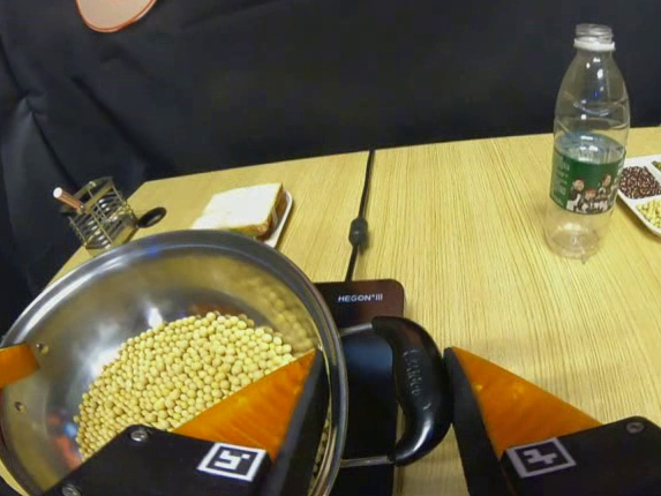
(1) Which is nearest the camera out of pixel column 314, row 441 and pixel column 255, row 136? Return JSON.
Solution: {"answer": "pixel column 314, row 441"}
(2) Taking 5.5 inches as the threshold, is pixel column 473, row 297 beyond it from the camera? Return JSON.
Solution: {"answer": true}
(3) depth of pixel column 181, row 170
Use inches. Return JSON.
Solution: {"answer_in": 28.6}
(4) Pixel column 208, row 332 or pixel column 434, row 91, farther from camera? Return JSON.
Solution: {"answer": "pixel column 434, row 91"}
